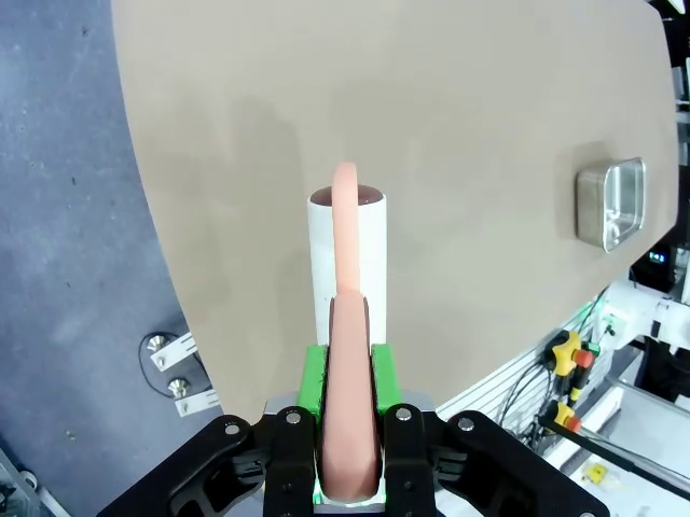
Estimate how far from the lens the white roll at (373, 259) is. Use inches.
About 7.7 inches.
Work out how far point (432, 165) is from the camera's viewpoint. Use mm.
359 millimetres, roughly.
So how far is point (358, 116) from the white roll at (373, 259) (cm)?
About 16.6 centimetres.
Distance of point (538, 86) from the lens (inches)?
16.2 inches or so.
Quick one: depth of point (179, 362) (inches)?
The camera is 42.1 inches from point (179, 362).
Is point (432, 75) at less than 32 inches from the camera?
yep
